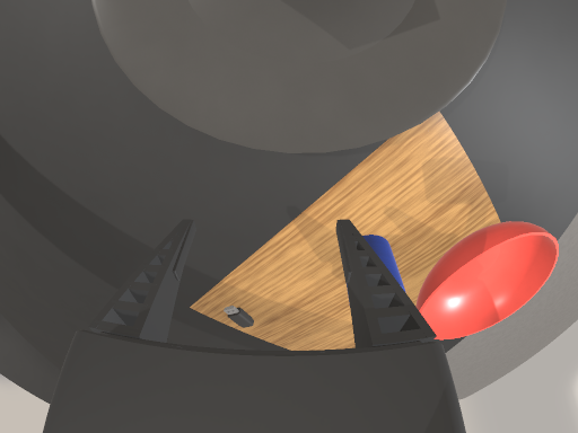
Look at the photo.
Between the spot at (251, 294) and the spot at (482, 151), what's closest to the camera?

Should be the spot at (482, 151).

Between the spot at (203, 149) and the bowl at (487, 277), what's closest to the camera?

Should be the spot at (203, 149).

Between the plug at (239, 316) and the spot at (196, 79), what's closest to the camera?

Should be the spot at (196, 79).

